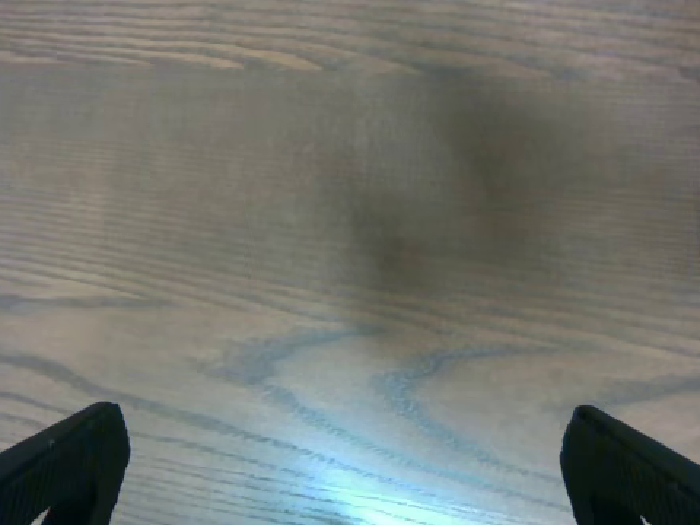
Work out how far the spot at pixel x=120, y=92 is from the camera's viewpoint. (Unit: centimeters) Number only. 35.9
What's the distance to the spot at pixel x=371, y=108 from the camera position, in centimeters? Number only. 33.1
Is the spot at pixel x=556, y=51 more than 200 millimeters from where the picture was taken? yes
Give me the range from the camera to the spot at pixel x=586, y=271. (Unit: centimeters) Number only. 29.0
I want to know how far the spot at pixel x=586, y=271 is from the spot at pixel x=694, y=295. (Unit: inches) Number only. 2.4
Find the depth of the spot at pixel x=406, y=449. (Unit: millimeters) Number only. 280
